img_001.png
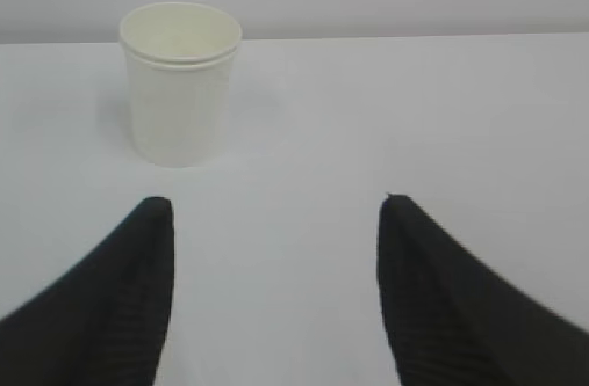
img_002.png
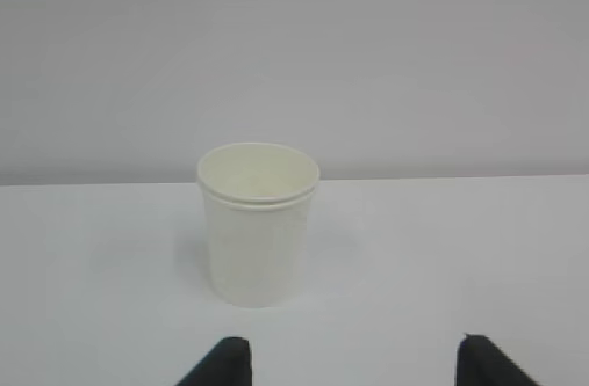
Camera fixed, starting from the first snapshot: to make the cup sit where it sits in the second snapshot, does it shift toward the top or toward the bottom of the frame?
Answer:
Toward the bottom
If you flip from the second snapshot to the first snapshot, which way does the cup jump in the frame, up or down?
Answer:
Up
